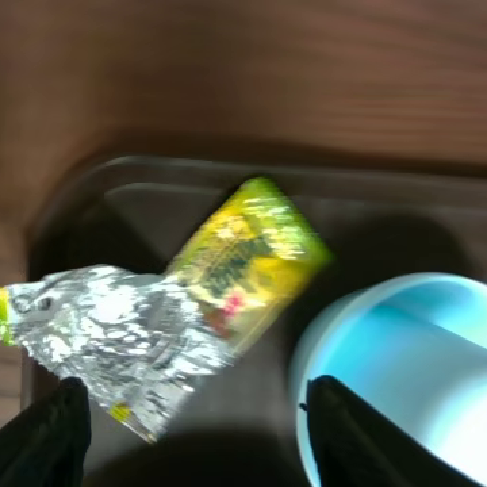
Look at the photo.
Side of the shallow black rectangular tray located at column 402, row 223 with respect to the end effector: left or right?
Pretty sure it's right.
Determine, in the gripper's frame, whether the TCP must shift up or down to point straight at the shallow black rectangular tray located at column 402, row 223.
It's down.
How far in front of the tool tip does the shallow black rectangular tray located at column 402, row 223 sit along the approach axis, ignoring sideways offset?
That'd be 143 mm.
